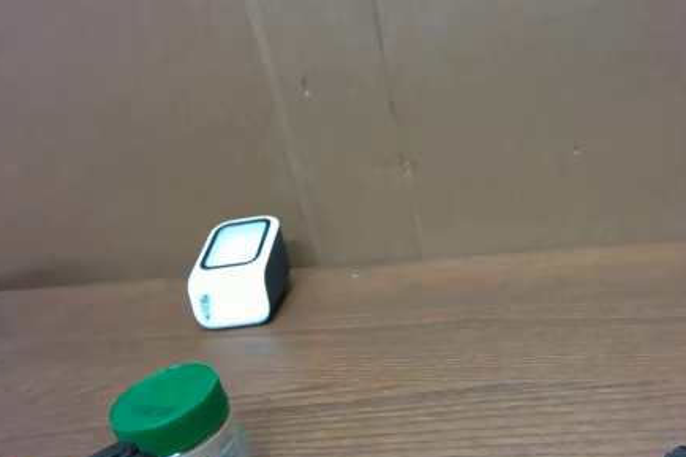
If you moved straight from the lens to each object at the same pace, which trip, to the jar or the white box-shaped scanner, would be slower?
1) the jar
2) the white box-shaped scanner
2
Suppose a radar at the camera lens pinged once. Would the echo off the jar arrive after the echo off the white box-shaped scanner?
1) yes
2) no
2
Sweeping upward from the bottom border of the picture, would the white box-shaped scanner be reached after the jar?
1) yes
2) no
1
